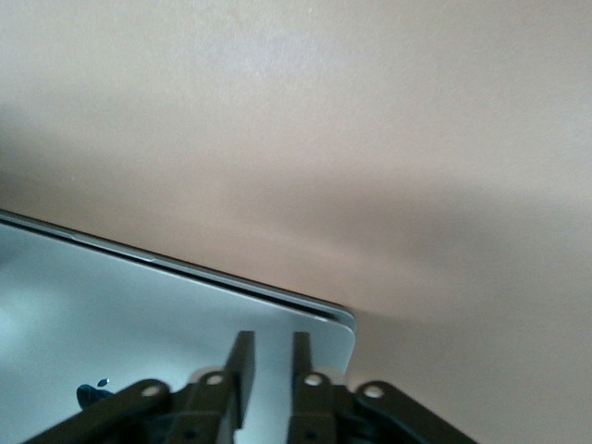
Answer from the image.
**Question:** Depth check: is the spot at pixel column 12, row 217 in front of the spot at pixel column 300, row 130 from the camera's point of view? Yes or no?
**Answer:** No

**Question:** Is the distance from the camera to the spot at pixel column 53, row 94 smaller than the distance from the camera to the spot at pixel column 425, row 413? Yes or no?
**Answer:** No

**Question:** What's the range from the camera to the spot at pixel column 438, row 106, in millimetres? No need to be exact. Number only.
**Answer:** 179

**Question:** What's the depth of the spot at pixel column 368, row 67 in this frame, in millimetres? No need to be exact. Number only.
**Answer:** 178

**Question:** 80mm — is the spot at pixel column 489, row 118 closer than that to the camera? Yes or no?
**Answer:** No

**Question:** How far do you reckon the spot at pixel column 53, row 94 is from the spot at pixel column 425, row 413, in millimetres? No need to be exact. Number only.
**Answer:** 239

